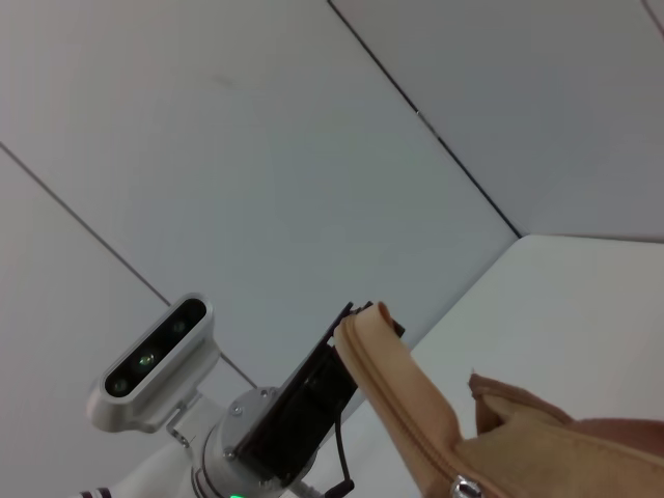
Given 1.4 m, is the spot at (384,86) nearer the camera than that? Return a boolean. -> True
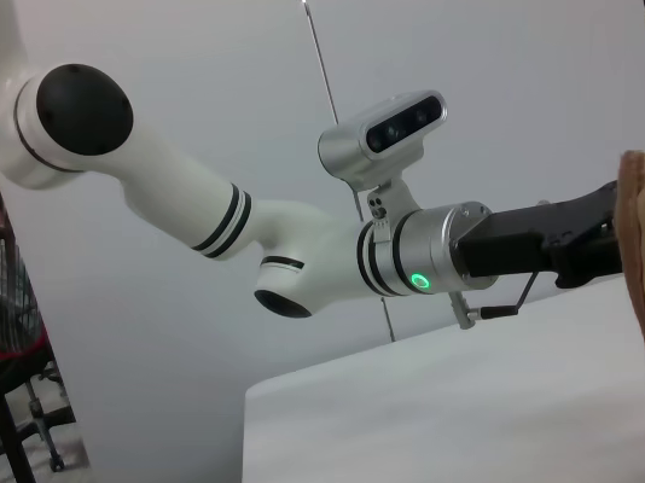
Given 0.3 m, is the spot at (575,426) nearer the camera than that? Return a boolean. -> False
